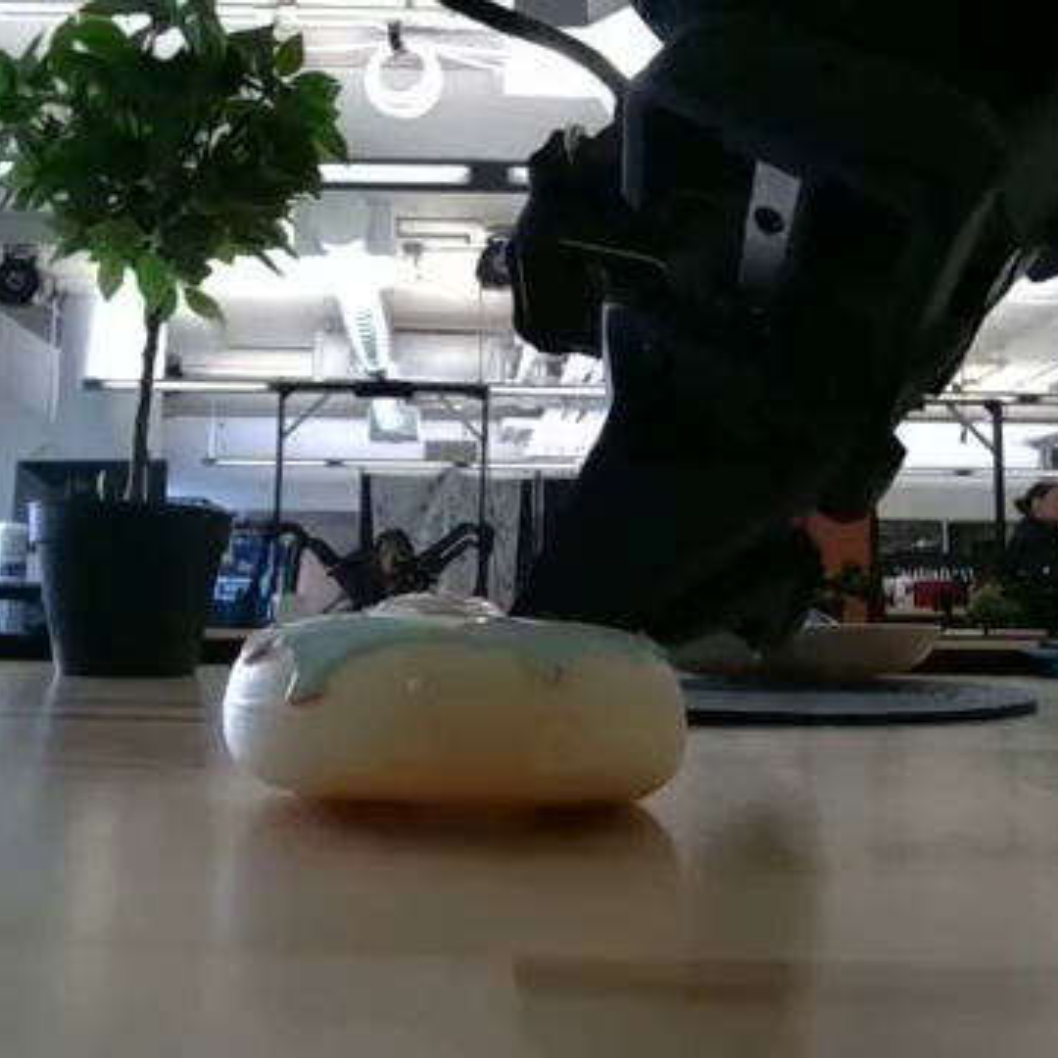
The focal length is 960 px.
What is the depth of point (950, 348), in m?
0.23
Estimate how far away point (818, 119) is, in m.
0.15
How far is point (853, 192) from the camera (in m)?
0.15
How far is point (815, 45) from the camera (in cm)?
15.9
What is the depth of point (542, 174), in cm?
24.5
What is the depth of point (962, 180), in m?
0.14
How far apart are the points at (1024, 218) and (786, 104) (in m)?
0.12
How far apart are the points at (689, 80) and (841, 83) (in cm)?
2.4
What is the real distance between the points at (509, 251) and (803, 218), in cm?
9.3
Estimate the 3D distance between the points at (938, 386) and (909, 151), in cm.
12.6
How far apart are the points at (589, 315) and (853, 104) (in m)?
0.12
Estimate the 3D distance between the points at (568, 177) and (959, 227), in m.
0.10
